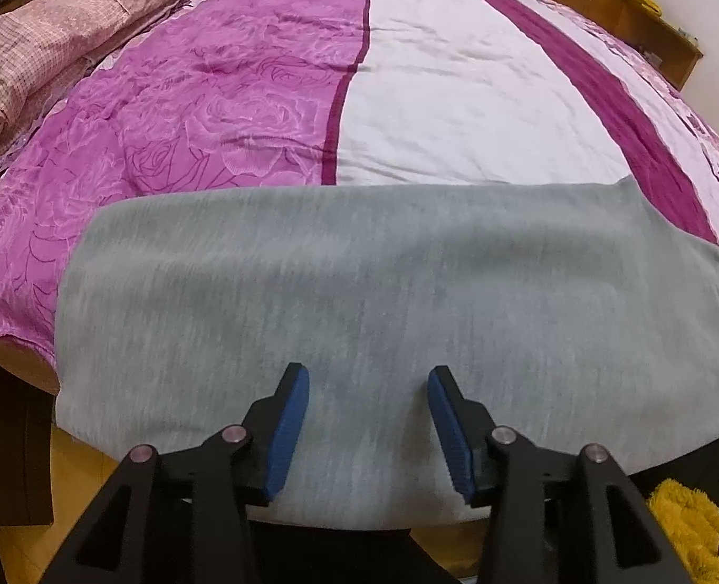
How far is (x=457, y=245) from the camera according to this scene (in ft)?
0.507

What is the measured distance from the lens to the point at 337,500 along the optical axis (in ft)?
0.360

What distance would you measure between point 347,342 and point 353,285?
0.082ft

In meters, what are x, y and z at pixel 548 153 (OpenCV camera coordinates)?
(0.152, -0.112, 0.211)

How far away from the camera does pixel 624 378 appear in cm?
13.1

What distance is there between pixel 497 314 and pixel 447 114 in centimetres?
16.7

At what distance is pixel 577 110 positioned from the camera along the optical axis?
25.9 cm

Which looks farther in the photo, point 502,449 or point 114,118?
point 114,118

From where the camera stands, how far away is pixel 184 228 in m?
0.137

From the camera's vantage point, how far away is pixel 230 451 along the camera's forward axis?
0.225 feet

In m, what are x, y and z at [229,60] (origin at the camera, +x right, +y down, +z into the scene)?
(-0.139, -0.243, 0.256)

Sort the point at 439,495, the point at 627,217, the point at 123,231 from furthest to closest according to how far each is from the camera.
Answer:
the point at 627,217
the point at 123,231
the point at 439,495

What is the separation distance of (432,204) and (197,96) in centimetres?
22.3

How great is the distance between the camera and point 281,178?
171 mm

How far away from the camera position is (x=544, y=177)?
7.70 inches

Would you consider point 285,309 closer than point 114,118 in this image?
Yes

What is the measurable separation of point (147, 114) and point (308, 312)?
24.4 centimetres
